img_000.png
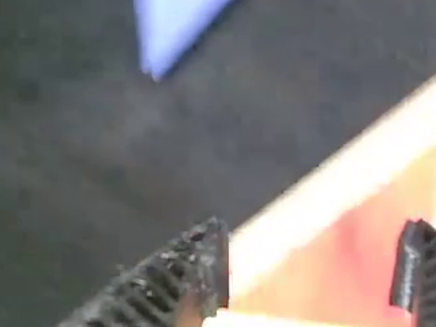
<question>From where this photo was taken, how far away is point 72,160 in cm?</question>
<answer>Its depth is about 20.1 cm.</answer>
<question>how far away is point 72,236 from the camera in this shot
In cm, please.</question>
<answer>Maybe 20.5 cm.</answer>
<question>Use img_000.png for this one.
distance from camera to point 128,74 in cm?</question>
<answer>Roughly 19.5 cm from the viewpoint.</answer>
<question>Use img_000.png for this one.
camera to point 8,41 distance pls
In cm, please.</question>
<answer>19.4 cm or so.</answer>
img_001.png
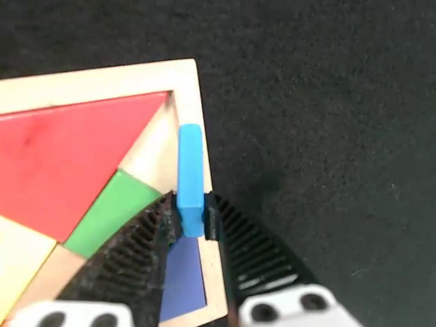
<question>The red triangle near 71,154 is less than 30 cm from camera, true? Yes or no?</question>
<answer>Yes</answer>
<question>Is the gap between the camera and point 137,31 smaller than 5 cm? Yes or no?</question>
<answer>No</answer>
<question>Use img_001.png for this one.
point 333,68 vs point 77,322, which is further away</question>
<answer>Point 333,68 is the farther one.</answer>
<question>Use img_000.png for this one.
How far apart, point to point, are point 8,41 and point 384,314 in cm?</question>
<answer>Approximately 15.1 cm.</answer>
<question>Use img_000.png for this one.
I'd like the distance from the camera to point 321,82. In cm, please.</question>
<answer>Estimated at 19.5 cm.</answer>
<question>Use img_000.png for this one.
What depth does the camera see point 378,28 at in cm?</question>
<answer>Looks like 19.1 cm.</answer>
